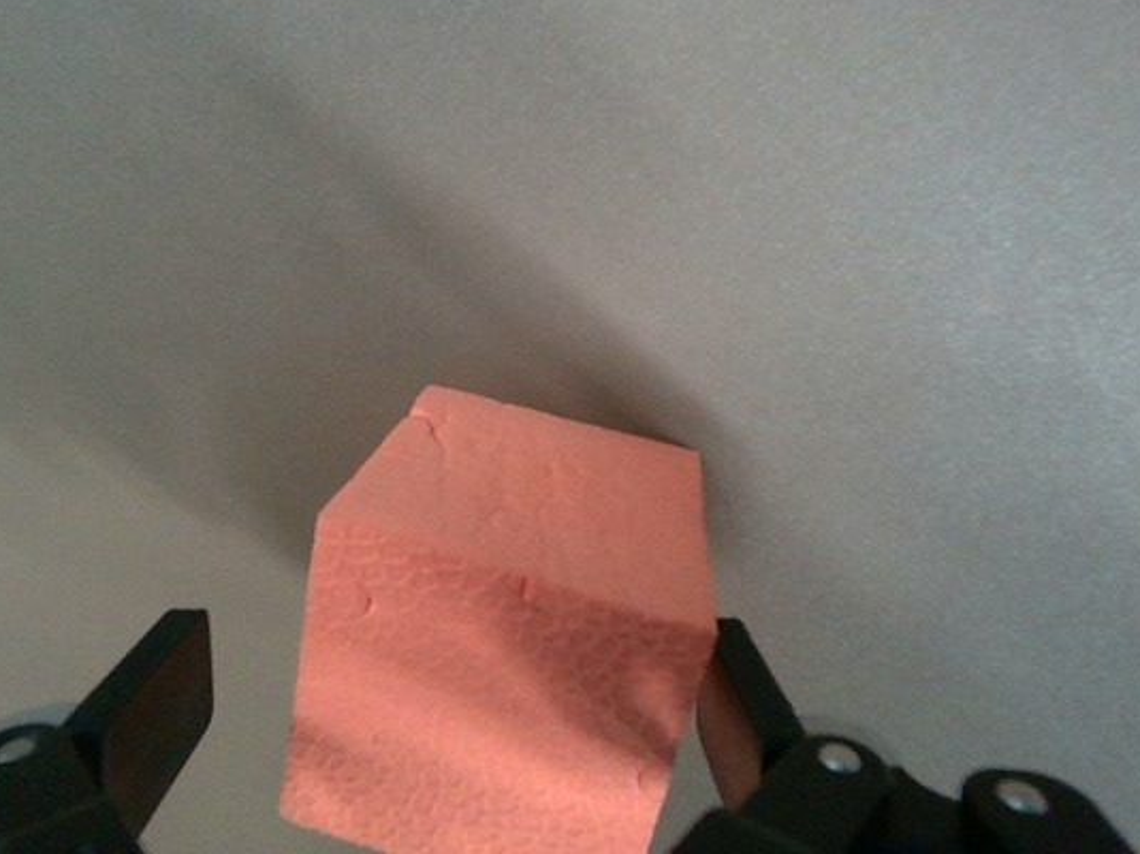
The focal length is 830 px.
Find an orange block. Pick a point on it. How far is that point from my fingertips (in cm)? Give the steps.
Where the fingertips would meet: pixel (456, 663), depth ~ 16.4 cm
Orange block: pixel (509, 630), depth ~ 11.8 cm
Forward = object depth - fingertip depth = 11.8 - 16.4 = -4.6 cm
Right of the fingertips ~ 1.0 cm
Down from the fingertips ~ -2.2 cm
Distance = sqrt(forward**2 + right**2 + down**2) = sqrt((-4.6)**2 + 1.0**2 + (-2.2)**2) = 5.2 cm
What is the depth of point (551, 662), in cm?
11.9
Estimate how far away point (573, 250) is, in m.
0.16
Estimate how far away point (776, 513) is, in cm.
16.7
